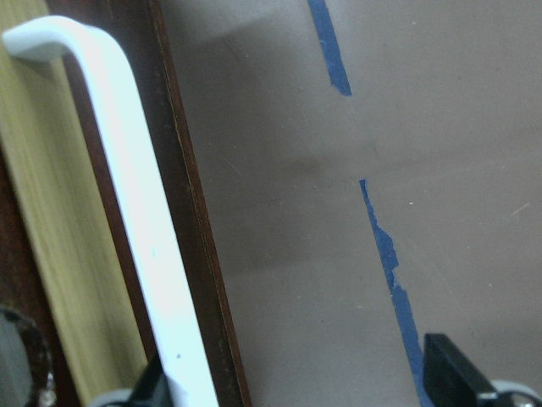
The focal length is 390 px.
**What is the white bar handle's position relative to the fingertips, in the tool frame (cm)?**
Left by 8 cm, up by 11 cm and back by 3 cm.

